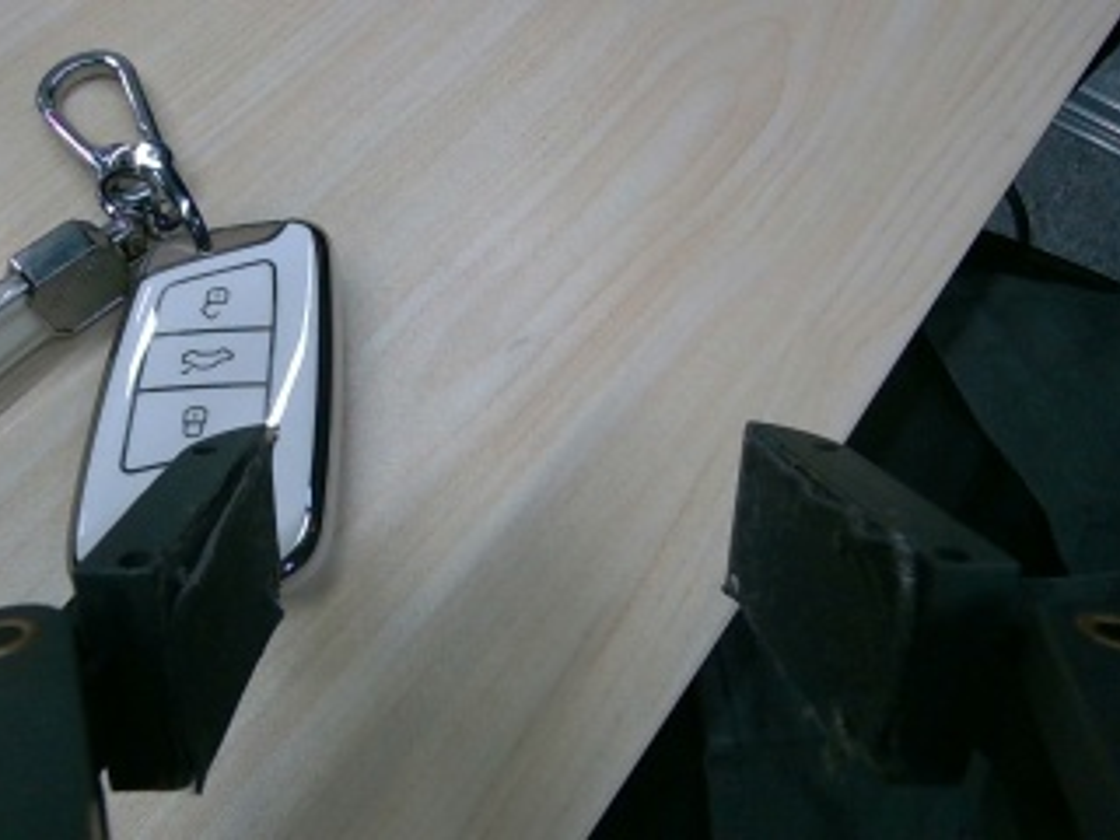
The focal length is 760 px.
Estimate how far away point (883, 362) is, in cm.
14.5
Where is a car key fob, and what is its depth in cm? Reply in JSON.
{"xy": [222, 355], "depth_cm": 12.4}
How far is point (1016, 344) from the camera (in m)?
0.265
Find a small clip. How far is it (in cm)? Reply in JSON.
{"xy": [145, 215], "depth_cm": 14.2}
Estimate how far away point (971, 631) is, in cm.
6.4
